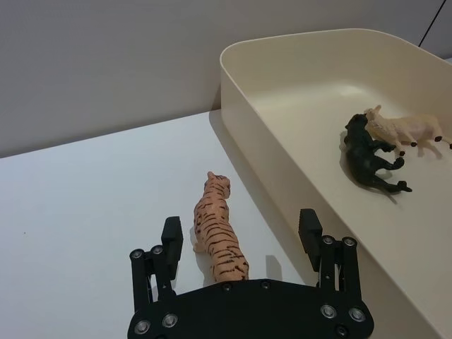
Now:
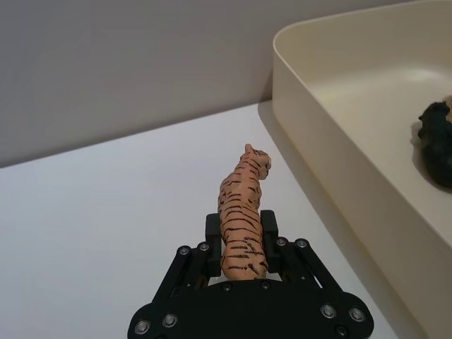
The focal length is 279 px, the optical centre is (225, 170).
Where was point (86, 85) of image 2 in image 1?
[42, 92]
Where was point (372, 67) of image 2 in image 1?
[308, 82]
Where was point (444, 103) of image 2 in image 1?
[364, 115]
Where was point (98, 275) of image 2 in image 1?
[56, 273]
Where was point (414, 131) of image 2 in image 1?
[341, 138]
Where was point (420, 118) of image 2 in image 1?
[346, 127]
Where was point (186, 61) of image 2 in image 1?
[141, 72]
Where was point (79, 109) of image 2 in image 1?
[34, 116]
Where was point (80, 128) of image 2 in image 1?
[35, 134]
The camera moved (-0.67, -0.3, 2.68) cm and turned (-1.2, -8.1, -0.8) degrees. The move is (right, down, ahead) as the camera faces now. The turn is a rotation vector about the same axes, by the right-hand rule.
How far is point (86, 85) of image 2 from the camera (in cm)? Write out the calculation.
Match in image 1: (42, 92)
Lens distortion: small
With the camera's turn undone = (42, 92) rotated by (1.2, 8.1, 0.8) degrees = (94, 90)
Shift in x = 94 - 86 = 8 px, too small to triangulate
Estimated depth ~ 23.0 cm
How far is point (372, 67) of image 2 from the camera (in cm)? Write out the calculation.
Match in image 1: (308, 82)
Lens distortion: small
With the camera's turn undone = (308, 82) rotated by (1.2, 8.1, 0.8) degrees = (355, 72)
Shift in x = 355 - 372 = -17 px
Pixels from centre = 355 - 225 = 130 px
Depth = (focal length * move right - pixels from centre * move ahead) / shift = (279 * (-0.67) - 130 * 2.68) / (-17) = (-186.93 - 348.4) / (-17) = -535.33 / (-17) = 31.5 cm
